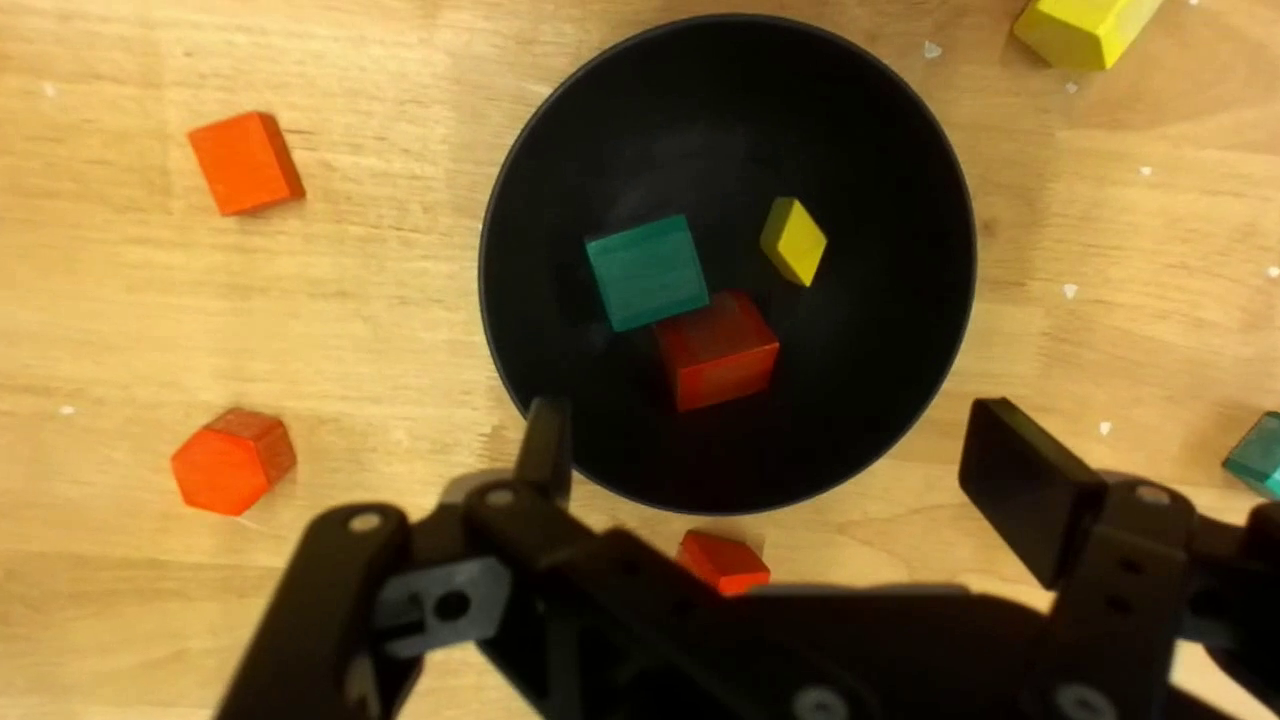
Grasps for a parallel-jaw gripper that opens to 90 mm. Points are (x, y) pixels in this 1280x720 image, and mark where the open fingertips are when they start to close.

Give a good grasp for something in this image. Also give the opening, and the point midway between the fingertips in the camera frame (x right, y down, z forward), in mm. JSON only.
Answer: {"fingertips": [[193, 184], [316, 146]], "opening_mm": 51, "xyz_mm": [-153, -79, 290]}

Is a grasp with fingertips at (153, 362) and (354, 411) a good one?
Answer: No

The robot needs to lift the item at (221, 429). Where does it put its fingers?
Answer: [[197, 400], [294, 502]]

